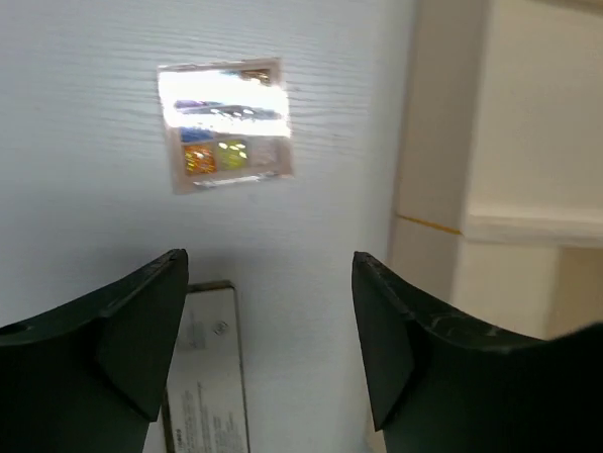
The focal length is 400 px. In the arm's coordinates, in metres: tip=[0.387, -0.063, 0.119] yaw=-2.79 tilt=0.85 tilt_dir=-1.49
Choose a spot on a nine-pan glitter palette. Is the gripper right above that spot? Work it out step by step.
Nine-pan glitter palette: pixel (223, 109)
Spot straight below the gripper: (227, 229)
Offset right in the image ≈ -0.002 m
Offset up in the image ≈ 0.072 m
Image right, in the arm's axes = (cos(yaw), sin(yaw)) = (cos(-2.79), sin(-2.79)) = (-0.939, -0.344)
Image up, in the arm's axes = (-sin(yaw), cos(yaw)) = (0.344, -0.939)
Move = offset right × image right + offset up × image up = -0.002 × (-0.939, -0.344) + 0.072 × (0.344, -0.939) = (0.027, -0.067) m
Goal = tip + move = (0.387, -0.063) + (0.027, -0.067) = (0.414, -0.130) m
Length of the move = √(0.027² + (-0.067)²) = 0.072 m
Lined up (within 0.02 m)? 0.072 ≥ 0.02, so no
